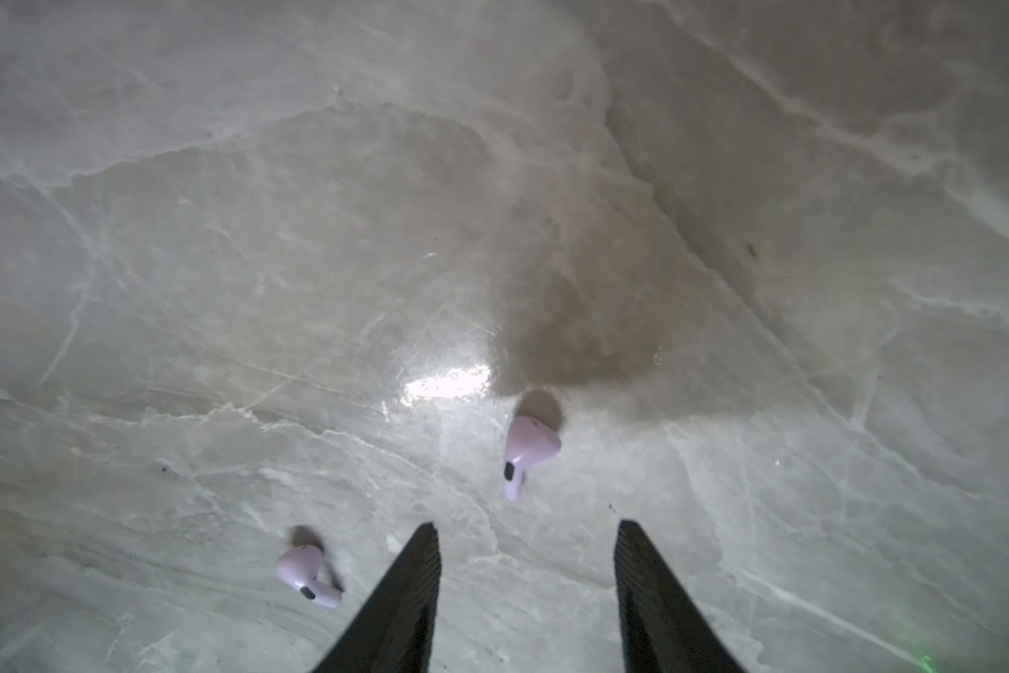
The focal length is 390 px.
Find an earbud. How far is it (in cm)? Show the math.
Location: (298, 565)
Opposite edges: (292, 549), (319, 605)
Size in the image = sqrt((319 - 292)^2 + (605 - 549)^2) = 62 px
Actual size: about 2.3 cm
Distance = focal length * actual size / size in the image = 390 * 2.3 / 62 = 14.5 cm
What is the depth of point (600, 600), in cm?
14.9
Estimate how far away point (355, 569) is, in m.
0.161
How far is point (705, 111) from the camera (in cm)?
9.2
